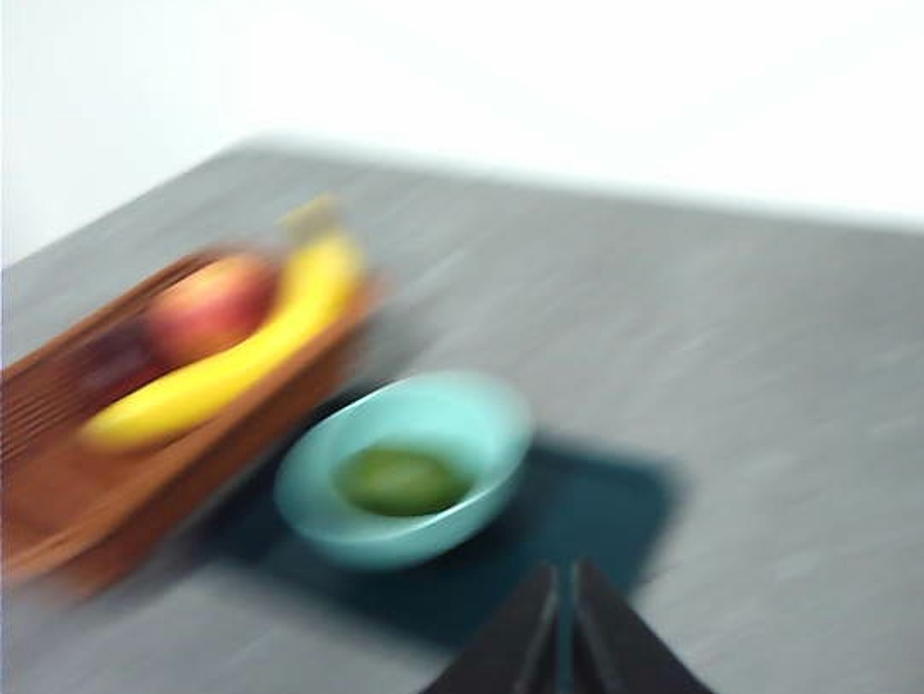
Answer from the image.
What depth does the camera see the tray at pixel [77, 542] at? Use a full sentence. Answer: The tray at pixel [77, 542] lies at roughly 39.4 centimetres from the camera.
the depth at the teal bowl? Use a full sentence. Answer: The camera is separated from the teal bowl by 47.7 centimetres.
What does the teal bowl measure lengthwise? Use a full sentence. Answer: The longest visible dimension of the teal bowl is 16.9 centimetres.
